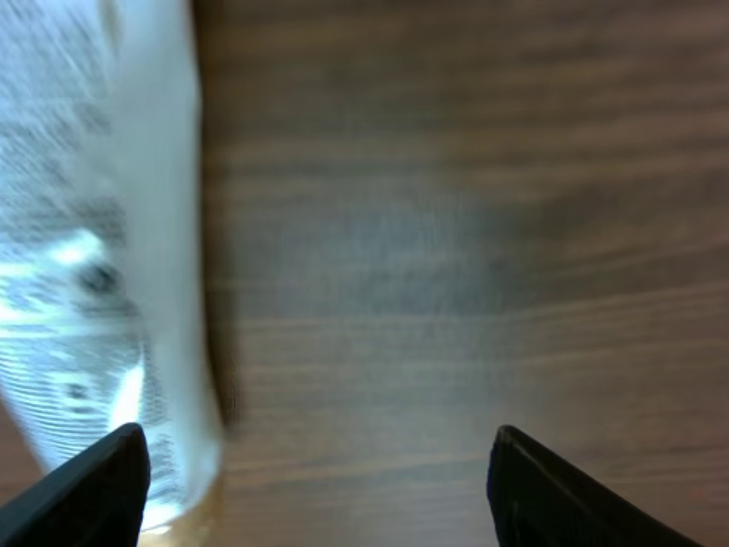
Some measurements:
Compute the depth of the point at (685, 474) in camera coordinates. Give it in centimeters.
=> 19.4
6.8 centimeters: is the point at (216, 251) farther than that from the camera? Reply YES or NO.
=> YES
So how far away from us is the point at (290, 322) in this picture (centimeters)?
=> 14.4
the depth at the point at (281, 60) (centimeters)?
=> 9.7
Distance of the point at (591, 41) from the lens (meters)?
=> 0.097
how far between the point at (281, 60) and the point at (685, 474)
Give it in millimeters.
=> 203
